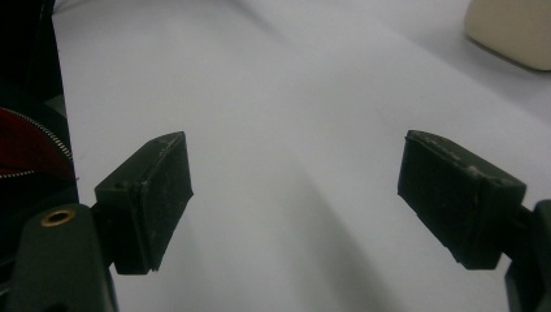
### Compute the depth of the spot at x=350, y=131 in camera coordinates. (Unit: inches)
7.3in.

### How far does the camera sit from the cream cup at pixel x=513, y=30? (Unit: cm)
18.3cm.

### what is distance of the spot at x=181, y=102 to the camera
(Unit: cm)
22.9cm.

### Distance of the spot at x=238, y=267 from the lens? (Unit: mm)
146mm.

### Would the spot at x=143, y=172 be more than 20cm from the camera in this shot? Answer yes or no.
No.

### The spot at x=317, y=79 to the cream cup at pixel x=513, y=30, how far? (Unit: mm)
130mm.

